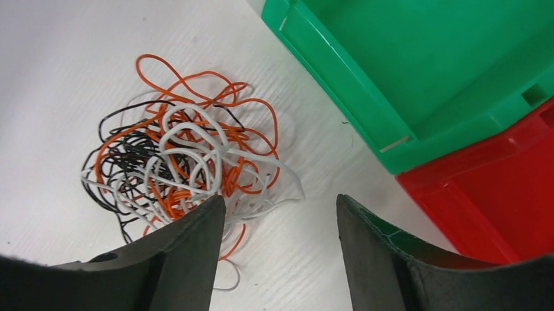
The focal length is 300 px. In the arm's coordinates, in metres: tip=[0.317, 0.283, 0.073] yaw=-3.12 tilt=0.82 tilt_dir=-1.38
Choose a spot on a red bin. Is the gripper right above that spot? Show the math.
Red bin: pixel (495, 192)
Spot straight below the gripper: (295, 182)
Offset right in the image ≈ 0.126 m
Offset up in the image ≈ -0.003 m
Image right, in the arm's axes = (cos(yaw), sin(yaw)) = (cos(-3.12), sin(-3.12)) = (-1.000, -0.022)
Image up, in the arm's axes = (-sin(yaw), cos(yaw)) = (0.022, -1.000)
Move = offset right · image right + offset up · image up = 0.126 · (-1.000, -0.022) + (-0.003) · (0.022, -1.000) = (-0.126, 0.000) m
Target = tip + move = (0.317, 0.283) + (-0.126, 0.000) = (0.191, 0.283) m
Distance to move = √((-0.126)² + 0.000²) = 0.126 m
Lined up (within 0.02 m)? 0.126 ≥ 0.02, so no
